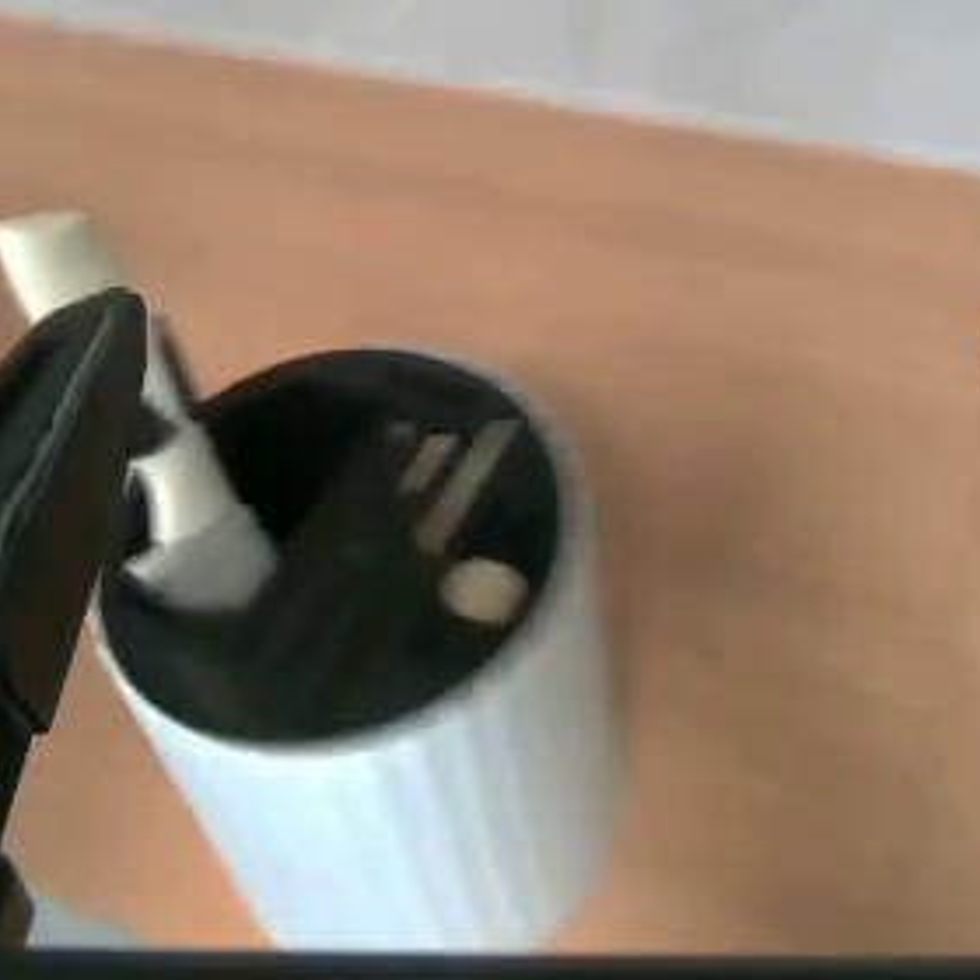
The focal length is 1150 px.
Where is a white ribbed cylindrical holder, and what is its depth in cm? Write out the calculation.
Position in the image: (411, 838)
Endpoints: (214, 840), (601, 651)
Apparent size = √((601 − 214)² + (840 − 651)²) = 431 px
Physical size ≈ 13.7 cm
Distance from the camera = focal length × physical size / apparent size = 1150 × 13.7 / 431 = 36.6 cm
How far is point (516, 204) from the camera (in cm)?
83.8
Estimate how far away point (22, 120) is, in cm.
100.8
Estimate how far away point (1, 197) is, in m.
0.896
